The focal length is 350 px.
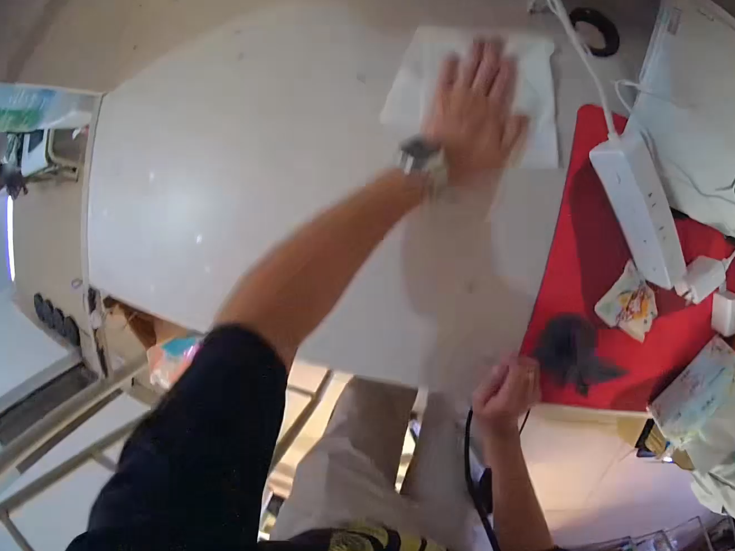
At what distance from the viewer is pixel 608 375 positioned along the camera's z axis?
1.175 ft

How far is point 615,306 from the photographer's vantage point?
0.343m

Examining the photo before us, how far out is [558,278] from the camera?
363 millimetres

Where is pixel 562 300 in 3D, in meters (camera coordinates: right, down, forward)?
(0.233, 0.030, 0.365)

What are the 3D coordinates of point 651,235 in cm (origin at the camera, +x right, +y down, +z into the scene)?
(29.6, -4.6, 27.0)

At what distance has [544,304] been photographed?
1.227 ft

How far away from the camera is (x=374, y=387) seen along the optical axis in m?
0.697

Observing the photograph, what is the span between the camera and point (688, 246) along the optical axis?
0.957 feet

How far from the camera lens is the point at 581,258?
0.346 m

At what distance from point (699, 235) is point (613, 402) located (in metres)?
0.266

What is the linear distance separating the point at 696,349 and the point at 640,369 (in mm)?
120

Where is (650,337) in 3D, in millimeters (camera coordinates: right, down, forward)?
(367, 82, 332)

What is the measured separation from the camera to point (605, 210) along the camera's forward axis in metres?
0.328

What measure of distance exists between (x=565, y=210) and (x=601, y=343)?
0.574ft

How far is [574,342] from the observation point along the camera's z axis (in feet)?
1.203

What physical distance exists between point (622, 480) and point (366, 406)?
4.975 ft

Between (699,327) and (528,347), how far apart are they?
0.937ft
